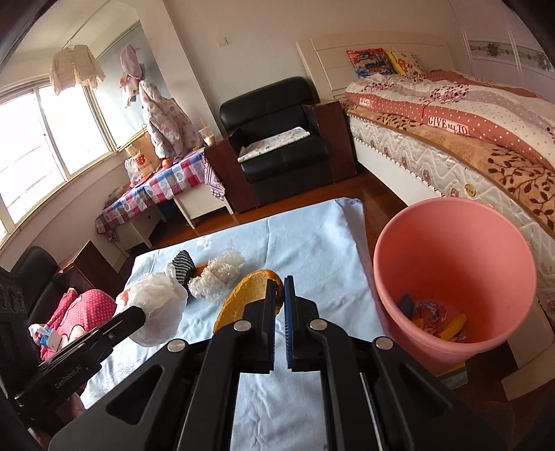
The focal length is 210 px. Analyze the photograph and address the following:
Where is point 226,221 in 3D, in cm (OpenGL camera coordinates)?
(-38.8, 5.4, -156.0)

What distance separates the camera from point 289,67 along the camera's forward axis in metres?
1.52

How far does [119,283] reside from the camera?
907mm

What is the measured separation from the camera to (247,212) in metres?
1.54

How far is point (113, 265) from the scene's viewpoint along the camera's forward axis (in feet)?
5.15

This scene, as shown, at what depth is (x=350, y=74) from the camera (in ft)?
4.63

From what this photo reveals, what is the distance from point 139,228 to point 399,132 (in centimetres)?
201.4

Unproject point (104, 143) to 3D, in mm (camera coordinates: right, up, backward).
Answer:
(-2025, 1000, -1726)

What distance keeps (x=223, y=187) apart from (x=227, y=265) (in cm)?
116.1

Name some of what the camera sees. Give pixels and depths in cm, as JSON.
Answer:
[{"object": "pink bucket", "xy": [454, 277], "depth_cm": 27.6}, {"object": "orange peel", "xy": [242, 295], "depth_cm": 13.9}]

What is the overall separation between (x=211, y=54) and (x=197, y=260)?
6.475 feet

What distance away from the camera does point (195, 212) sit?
161.0cm

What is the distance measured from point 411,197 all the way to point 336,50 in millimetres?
1488

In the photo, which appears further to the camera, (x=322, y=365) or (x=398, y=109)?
(x=398, y=109)

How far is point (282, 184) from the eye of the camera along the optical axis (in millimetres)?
1391

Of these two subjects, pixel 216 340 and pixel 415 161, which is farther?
pixel 415 161

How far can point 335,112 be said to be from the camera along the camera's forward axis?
114.1 cm
